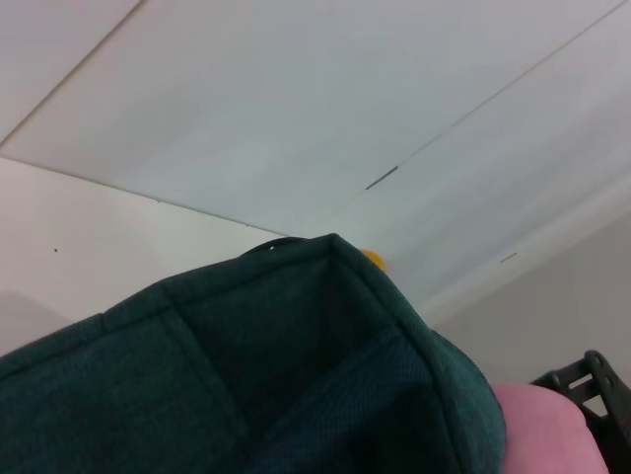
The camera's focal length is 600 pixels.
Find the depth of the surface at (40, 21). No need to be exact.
31 cm
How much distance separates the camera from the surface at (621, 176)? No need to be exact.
109 cm
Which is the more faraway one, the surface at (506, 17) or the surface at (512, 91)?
the surface at (512, 91)
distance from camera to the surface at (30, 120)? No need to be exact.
36 cm
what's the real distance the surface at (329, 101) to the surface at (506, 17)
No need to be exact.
16 cm
